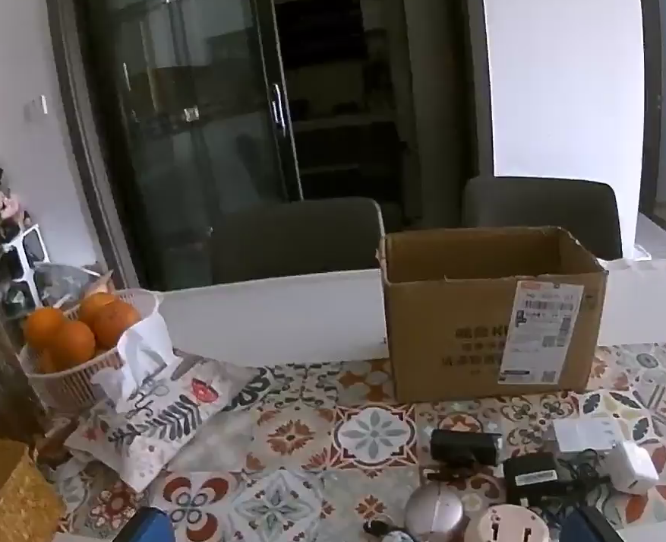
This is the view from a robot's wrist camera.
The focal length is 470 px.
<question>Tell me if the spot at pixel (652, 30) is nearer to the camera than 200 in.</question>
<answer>yes</answer>
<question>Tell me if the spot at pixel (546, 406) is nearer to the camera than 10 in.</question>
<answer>no</answer>
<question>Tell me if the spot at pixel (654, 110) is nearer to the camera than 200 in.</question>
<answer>yes</answer>
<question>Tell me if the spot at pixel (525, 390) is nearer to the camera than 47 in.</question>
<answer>yes</answer>
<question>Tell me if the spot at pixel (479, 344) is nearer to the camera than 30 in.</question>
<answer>yes</answer>
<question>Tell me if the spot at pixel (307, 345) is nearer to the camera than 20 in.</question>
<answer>no</answer>
